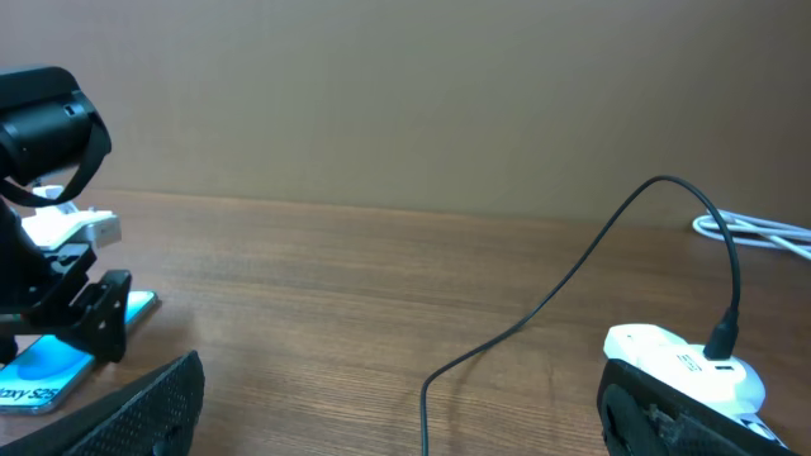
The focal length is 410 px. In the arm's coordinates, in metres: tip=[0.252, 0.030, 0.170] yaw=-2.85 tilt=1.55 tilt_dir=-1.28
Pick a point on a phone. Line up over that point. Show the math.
Phone: at (46, 371)
Where the gripper would land: below the picture
Error right in the picture: about -0.281 m
Error up in the picture: about 0.170 m
Picture right, in the arm's axes = (cos(yaw), sin(yaw)) = (cos(-2.85), sin(-2.85)) = (-0.958, -0.287)
Picture up, in the arm's axes = (-sin(yaw), cos(yaw)) = (0.287, -0.958)
Move = error right * picture right + error up * picture up = -0.281 * (-0.958, -0.287) + 0.170 * (0.287, -0.958) = (0.318, -0.082) m
Goal = tip + move = (0.252, 0.030) + (0.318, -0.082) = (0.570, -0.052) m
Length of the move = sqrt(0.318^2 + (-0.082)^2) = 0.328 m
Lined up already (within 0.02 m)? 0.328 >= 0.02, so no
